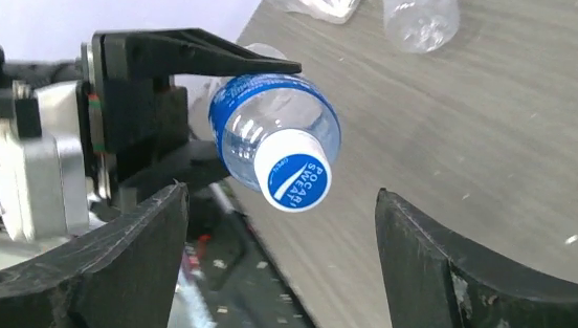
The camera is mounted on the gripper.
Operator: Depth to point (115, 297), please.
Robot: 9.0 cm
Operator: Estimate how far from the lens point (461, 228) is.
Robot: 34.9 cm
Operator: Tell me which of point (504, 20) and point (153, 25) is more distant from the lens.
Robot: point (153, 25)
